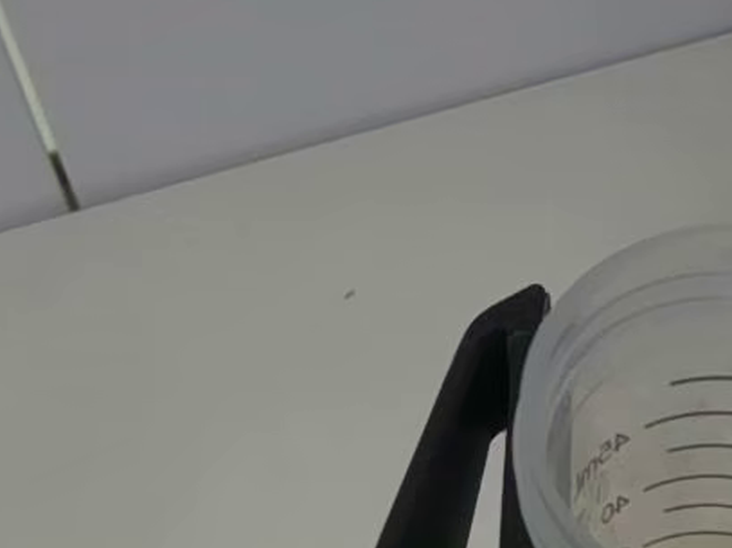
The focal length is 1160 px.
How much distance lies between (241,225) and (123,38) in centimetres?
7.6

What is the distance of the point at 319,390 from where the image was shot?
395 mm

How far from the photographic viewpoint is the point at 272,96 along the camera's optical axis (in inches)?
17.95

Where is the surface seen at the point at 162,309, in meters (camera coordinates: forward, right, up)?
(0.425, -0.068, -0.013)

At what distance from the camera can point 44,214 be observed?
461 mm

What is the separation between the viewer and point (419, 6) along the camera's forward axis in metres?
0.448

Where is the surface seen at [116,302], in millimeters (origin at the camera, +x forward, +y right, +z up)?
(429, -84, -11)

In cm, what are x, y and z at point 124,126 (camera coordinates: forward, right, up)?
(44.5, -8.3, 5.2)

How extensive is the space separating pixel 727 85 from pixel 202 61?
214 millimetres

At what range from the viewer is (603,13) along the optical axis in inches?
18.89

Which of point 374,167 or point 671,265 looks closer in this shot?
point 671,265

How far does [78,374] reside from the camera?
40.8 cm

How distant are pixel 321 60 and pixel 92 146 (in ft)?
0.287

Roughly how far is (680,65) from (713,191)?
0.077 metres

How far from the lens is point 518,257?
42.5cm

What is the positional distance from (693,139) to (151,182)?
0.212 metres

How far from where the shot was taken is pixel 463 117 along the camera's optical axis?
48.0 centimetres

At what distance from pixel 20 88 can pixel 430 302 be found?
153 mm

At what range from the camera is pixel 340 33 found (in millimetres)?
447
